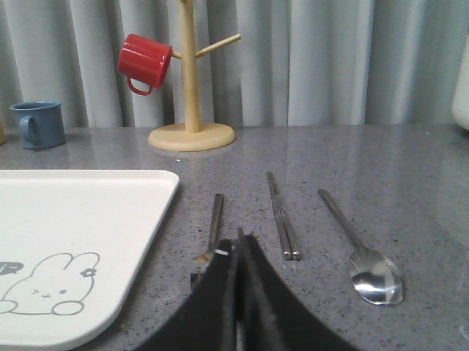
How far into the scene is the spoon at column 363, row 252, counting from the camera?
~29.0 centimetres.
What's the approach-axis offset to the fork at column 214, row 227 from the fingertips?
~19.4 centimetres.
From fingertips to the tray at column 74, row 220, what's the distance?
~28.9 centimetres.
which way to nudge the arm for the spoon at column 363, row 252, left or right
Right.
Lateral offset, tool tip to the fork at column 214, row 227?
Left: 2.1 centimetres.
